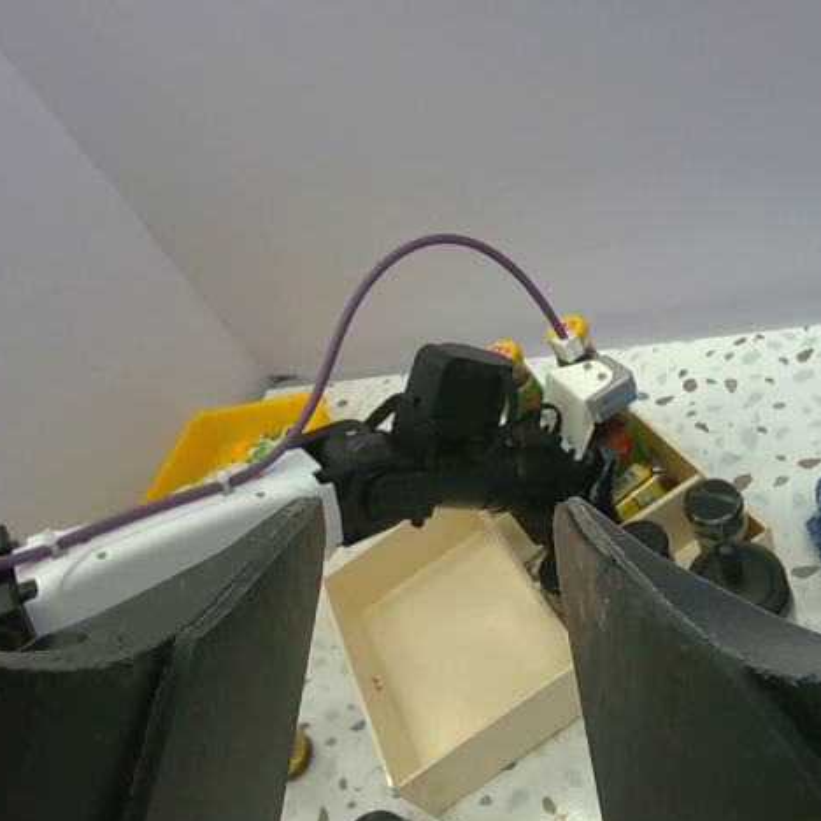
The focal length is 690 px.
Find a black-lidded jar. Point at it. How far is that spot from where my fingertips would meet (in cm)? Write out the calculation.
Where the fingertips would meet: pixel (435, 514), depth ≈ 14.9 cm
Black-lidded jar: pixel (714, 500), depth ≈ 49.1 cm
Forward = object depth - fingertip depth = 49.1 - 14.9 = 34.2 cm
Right of the fingertips ≈ 19.6 cm
Down from the fingertips ≈ 3.1 cm
Distance = √(forward² + right² + down²) = √(34.2² + 19.6² + 3.1²) = 39.5 cm
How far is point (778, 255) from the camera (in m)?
0.69
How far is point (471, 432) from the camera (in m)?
0.48
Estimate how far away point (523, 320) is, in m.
0.86
